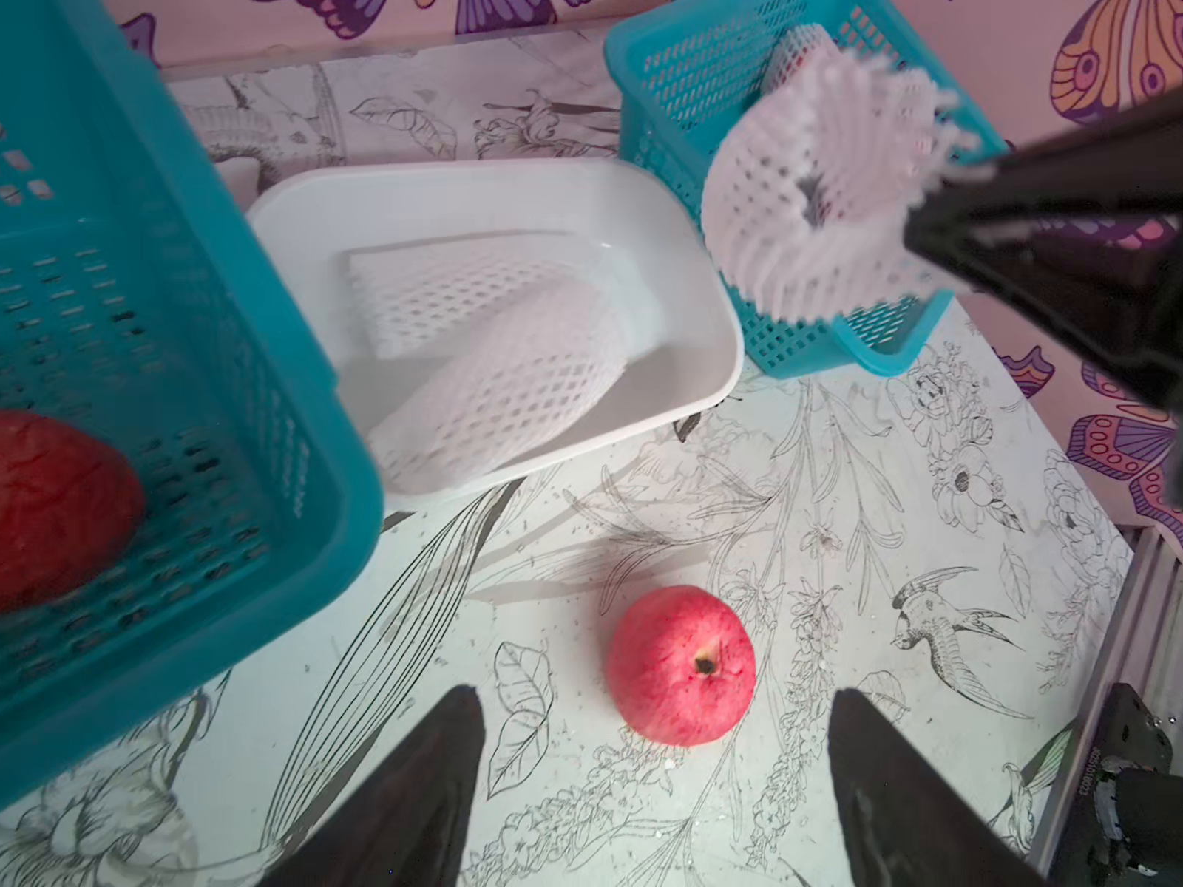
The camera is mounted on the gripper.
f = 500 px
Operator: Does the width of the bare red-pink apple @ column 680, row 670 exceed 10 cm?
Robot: no
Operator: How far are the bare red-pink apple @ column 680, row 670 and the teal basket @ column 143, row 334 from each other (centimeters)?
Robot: 30 cm
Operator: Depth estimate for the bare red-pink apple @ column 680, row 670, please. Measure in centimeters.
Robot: 23 cm
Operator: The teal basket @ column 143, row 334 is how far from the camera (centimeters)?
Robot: 24 cm
